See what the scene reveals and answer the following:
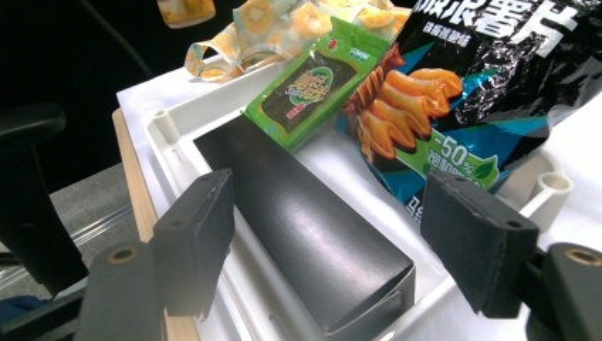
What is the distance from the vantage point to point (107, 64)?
1126 mm

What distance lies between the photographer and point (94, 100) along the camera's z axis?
1.187 m

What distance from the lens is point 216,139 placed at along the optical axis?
24.0 cm

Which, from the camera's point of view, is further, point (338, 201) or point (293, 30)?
point (293, 30)

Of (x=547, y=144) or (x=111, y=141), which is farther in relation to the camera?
(x=111, y=141)

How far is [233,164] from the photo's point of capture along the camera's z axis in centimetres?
21.3

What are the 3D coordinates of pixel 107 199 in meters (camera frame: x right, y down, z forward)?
(-0.903, 0.140, 1.431)

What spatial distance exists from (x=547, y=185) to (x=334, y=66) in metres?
0.206

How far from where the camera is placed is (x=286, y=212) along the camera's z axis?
0.170 meters

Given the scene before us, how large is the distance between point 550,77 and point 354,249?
12.6 cm

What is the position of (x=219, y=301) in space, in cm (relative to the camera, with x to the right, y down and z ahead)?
(-5.2, 8.4, 19.6)

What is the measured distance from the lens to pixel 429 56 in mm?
187

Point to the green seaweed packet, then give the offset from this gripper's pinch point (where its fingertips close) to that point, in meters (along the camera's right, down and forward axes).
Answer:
[317,78], offset (0.008, -0.099, 0.203)

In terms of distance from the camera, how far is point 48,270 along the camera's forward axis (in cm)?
46.2

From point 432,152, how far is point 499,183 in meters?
0.040

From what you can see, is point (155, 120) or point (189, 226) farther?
point (155, 120)

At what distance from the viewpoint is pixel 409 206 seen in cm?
20.8

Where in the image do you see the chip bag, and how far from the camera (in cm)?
(456, 78), 17.0 cm

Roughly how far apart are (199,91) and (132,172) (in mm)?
163
